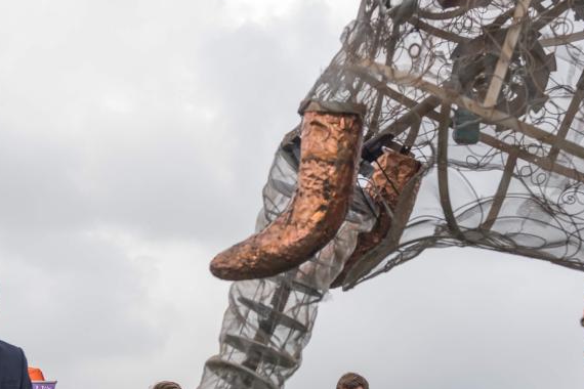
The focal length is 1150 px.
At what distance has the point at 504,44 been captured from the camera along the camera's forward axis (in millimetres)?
4223

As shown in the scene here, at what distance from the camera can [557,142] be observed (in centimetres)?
452

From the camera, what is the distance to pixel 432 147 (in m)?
4.76

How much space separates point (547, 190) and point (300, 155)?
3.69ft

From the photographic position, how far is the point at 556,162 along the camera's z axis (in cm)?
467

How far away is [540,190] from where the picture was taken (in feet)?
15.8

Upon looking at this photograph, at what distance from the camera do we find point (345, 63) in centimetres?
445

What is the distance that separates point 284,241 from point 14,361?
4.51ft

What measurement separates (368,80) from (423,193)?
712 millimetres

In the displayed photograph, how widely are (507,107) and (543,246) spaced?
912 millimetres

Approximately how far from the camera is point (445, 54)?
4.32 meters

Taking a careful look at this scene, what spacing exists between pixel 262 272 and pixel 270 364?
435 mm

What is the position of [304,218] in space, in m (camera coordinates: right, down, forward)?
(0.05, 0.09, 4.10)

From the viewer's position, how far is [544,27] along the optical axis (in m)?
4.29

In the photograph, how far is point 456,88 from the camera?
4.26 meters

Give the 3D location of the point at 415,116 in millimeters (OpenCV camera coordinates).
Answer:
(490, -311, 4574)

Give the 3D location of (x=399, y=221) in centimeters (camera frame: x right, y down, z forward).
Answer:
(45, 11, 484)

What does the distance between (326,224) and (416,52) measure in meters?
0.76
